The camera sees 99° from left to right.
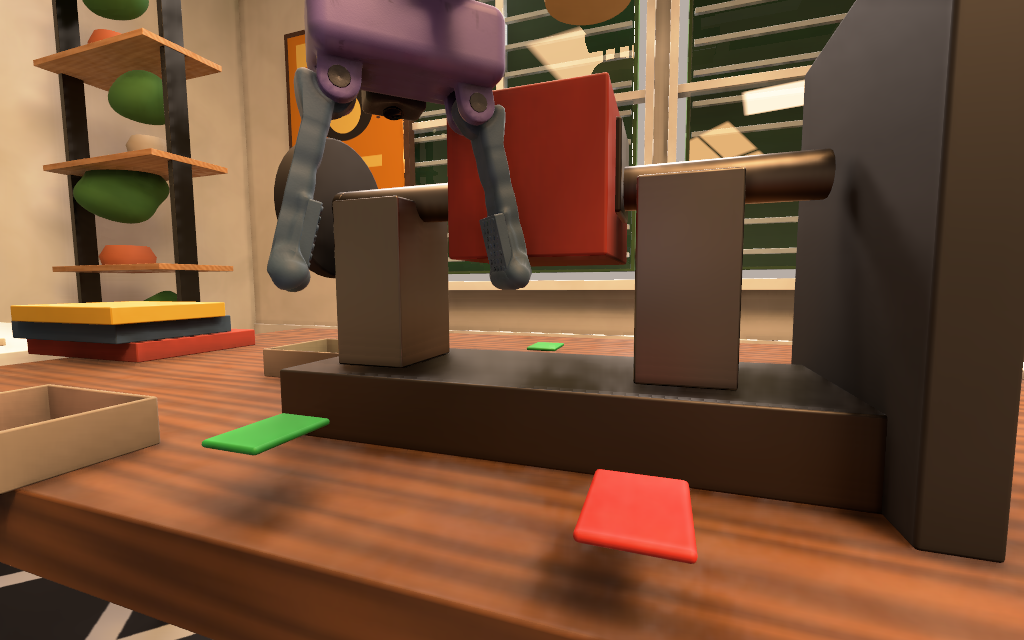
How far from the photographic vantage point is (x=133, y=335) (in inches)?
25.64

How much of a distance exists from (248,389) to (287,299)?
9.713ft

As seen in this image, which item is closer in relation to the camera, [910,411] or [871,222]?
[910,411]

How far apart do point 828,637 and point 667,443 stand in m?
0.11

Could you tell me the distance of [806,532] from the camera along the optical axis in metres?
0.20

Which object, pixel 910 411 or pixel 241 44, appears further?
pixel 241 44

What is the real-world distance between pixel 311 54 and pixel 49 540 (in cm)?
29.4

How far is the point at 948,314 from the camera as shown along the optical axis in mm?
175

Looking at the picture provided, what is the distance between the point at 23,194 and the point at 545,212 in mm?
2981

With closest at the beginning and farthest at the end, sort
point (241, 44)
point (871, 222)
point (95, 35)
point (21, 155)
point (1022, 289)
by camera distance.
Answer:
1. point (1022, 289)
2. point (871, 222)
3. point (95, 35)
4. point (21, 155)
5. point (241, 44)

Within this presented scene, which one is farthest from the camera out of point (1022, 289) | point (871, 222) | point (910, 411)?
point (871, 222)

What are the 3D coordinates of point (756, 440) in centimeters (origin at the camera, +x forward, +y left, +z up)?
(22.9, -12.8, -6.3)

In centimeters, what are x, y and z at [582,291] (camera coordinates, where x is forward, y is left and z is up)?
(242.3, -39.2, 15.8)

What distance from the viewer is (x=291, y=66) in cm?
280.3

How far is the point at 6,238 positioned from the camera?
78.85 inches

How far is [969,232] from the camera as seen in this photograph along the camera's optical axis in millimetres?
171

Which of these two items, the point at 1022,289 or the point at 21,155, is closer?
the point at 1022,289

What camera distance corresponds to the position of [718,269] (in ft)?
0.84

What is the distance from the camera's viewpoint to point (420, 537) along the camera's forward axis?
197 millimetres

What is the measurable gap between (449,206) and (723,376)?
0.645ft

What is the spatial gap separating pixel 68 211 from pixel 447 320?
2890 millimetres

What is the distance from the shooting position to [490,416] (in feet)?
0.91

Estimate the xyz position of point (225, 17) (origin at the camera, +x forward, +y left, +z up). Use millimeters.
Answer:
(2966, 1949, 2058)
